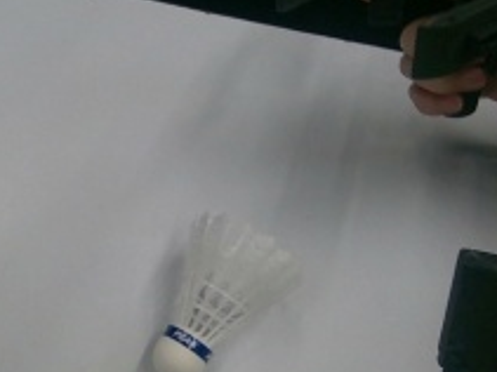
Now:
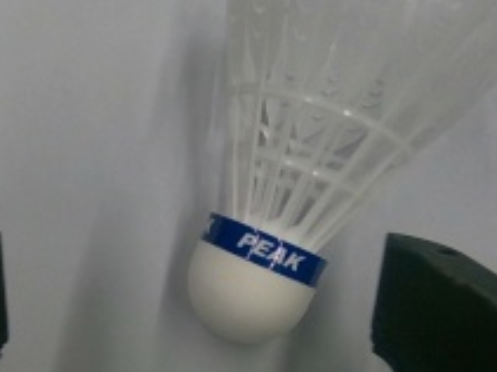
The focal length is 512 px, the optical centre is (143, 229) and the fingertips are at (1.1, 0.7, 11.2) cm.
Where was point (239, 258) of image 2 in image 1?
[176, 342]
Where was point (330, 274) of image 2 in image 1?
[215, 365]
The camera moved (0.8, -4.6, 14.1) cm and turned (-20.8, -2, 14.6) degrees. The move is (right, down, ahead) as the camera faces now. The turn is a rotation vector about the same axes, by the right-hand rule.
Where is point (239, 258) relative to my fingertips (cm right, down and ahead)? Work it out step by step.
Match in image 1: (176, 342)
Lens distortion: small
Without the rotation = (176, 342) rotated by (20.8, 2, -14.6) degrees = (197, 142)
Shift in y = 142 − 258 = -116 px
Pixels from centre = 142 − 229 = -87 px
Depth = (focal length × move down − pixels from centre × move ahead) / shift = (512 × (-4.6) − (-87) × 14.1) / (-116) = (-2355.2 − (-1226.7)) / (-116) = -1128.5 / (-116) = 9.7 cm
Right of the camera = (x − centre x) × depth / focal length = (239 − 143) × 9.7 / 512 = 1.8 cm
Down from the camera = (y − centre y) × depth / focal length = (258 − 229) × 9.7 / 512 = 0.5 cm
Offset = (right, down, depth) − fingertips = (1.8, 0.5, 9.7) − (1.1, 0.7, 11.2) = (0.7, -0.2, -1.5) cm
Between the fingers? yes
